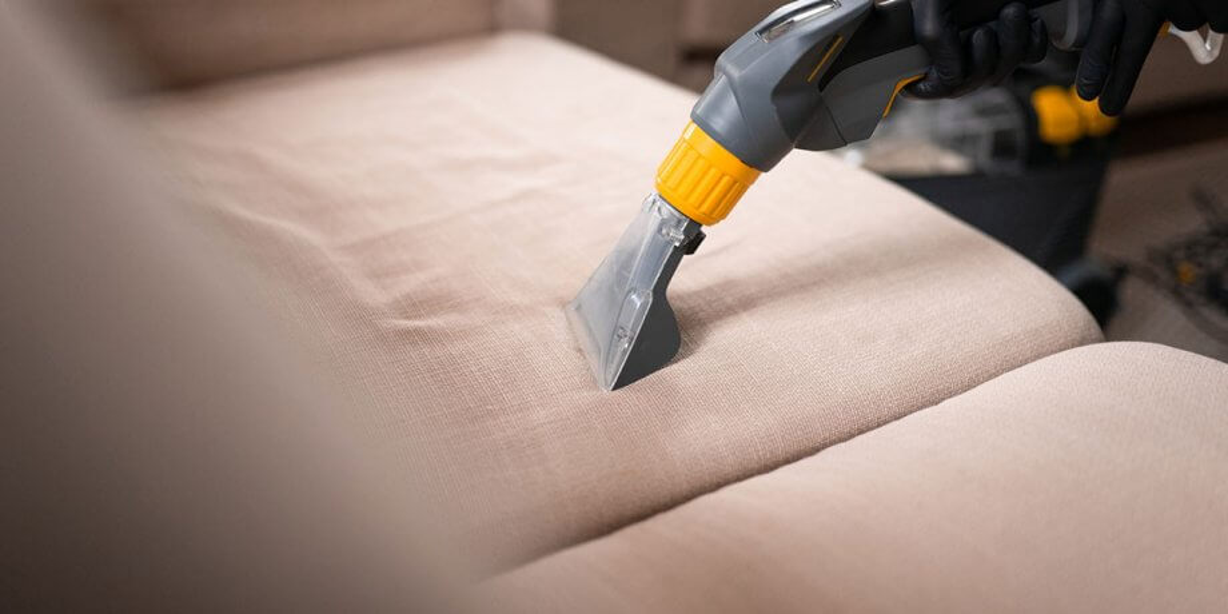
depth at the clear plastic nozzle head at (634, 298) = 81.6cm
